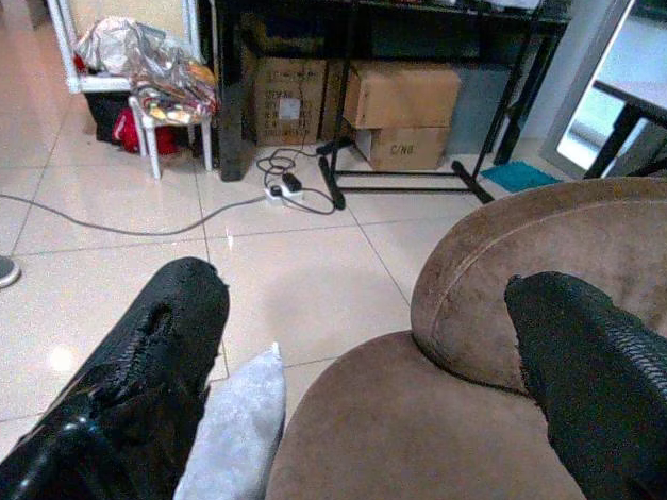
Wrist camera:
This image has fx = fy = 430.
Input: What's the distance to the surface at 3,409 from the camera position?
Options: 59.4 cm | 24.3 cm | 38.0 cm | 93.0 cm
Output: 93.0 cm
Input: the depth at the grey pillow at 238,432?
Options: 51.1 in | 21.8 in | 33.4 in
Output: 21.8 in
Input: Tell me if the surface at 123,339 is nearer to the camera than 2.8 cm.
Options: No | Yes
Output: No
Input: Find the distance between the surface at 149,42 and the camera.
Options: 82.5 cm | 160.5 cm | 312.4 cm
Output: 160.5 cm
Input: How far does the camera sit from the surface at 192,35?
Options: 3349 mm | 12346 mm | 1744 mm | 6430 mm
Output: 1744 mm
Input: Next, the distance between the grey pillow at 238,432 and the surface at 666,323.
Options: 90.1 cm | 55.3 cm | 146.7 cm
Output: 55.3 cm
